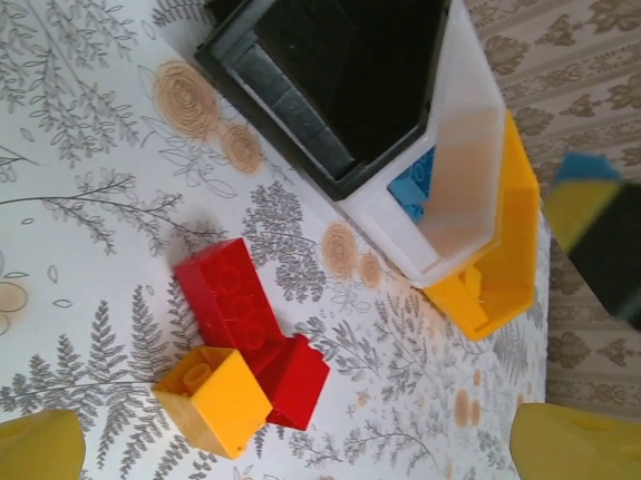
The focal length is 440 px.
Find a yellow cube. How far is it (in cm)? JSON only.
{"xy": [211, 394], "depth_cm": 18.4}
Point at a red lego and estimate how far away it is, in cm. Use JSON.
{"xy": [292, 379], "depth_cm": 22.3}
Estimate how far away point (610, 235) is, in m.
0.178
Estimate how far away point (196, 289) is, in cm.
20.4
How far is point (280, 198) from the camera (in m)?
0.272
